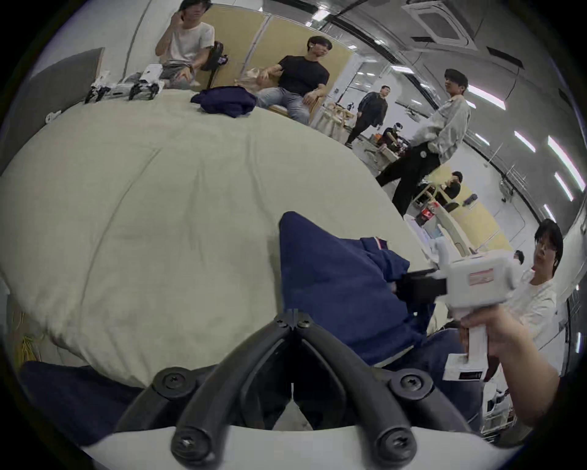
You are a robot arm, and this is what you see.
Prompt: Depth reading at pixel (337, 106) in centimetres?
Response: 275.8

Prompt: Between pixel (267, 234) and pixel (293, 289), which is further from where the shot was taken?
Response: pixel (267, 234)

Prompt: Distance, pixel (433, 188) to pixel (355, 200) in centimetres?
Response: 362.5

Prompt: Is pixel (228, 374) nearer to the camera than pixel (342, 89), or the other way round?
Response: pixel (228, 374)

Prompt: am i right that pixel (433, 188) is further from camera than pixel (355, 200)
(Y/N)
Response: Y

